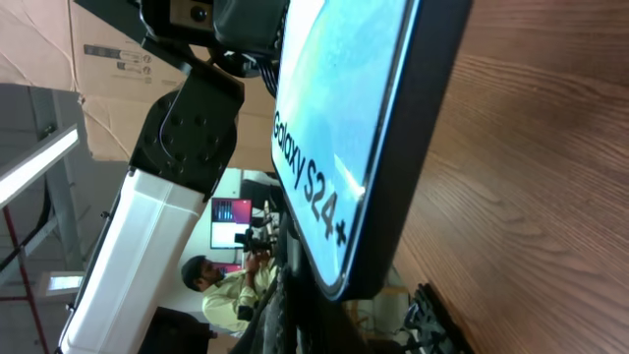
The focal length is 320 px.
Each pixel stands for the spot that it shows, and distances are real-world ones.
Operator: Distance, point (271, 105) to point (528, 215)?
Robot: 65.1 centimetres
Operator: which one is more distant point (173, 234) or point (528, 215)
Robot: point (528, 215)
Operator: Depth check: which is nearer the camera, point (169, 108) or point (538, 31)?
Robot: point (169, 108)
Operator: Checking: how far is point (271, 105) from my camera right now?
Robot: 86.0 centimetres
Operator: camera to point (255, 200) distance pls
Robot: 426.6 centimetres
